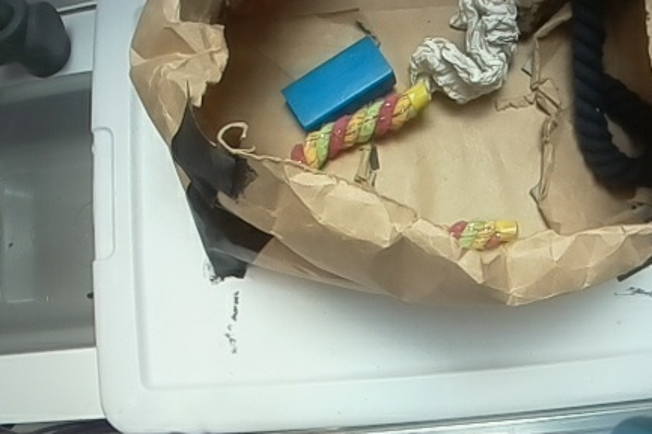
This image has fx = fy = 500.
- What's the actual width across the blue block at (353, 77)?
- 3.4 cm
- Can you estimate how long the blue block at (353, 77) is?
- 5.9 cm
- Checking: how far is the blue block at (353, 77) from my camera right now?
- 28.1 cm
